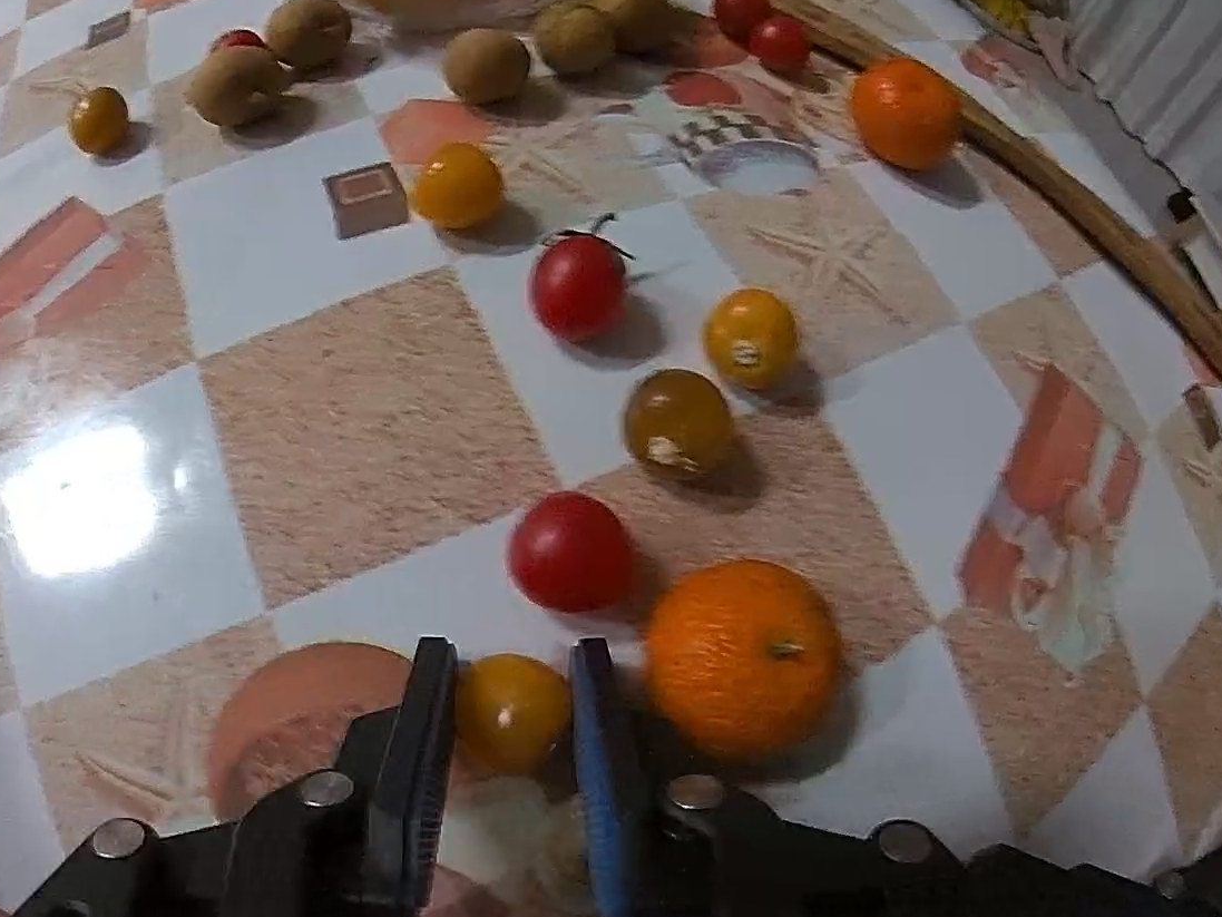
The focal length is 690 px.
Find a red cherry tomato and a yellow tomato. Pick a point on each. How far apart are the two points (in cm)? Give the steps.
Red cherry tomato: pixel (572, 558), depth ≈ 11.9 cm
Yellow tomato: pixel (509, 699), depth ≈ 11.1 cm
Offset in the image plane ≈ 2.5 cm
Depth offset = 11.9 - 11.1 = 0.8 cm
Distance = sqrt(offset in the image plane^2 + depth offset^2) = sqrt(2.5^2 + 0.8^2) = 2.6 cm
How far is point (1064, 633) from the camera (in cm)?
13.4
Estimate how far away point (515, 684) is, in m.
0.11
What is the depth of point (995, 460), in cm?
15.0
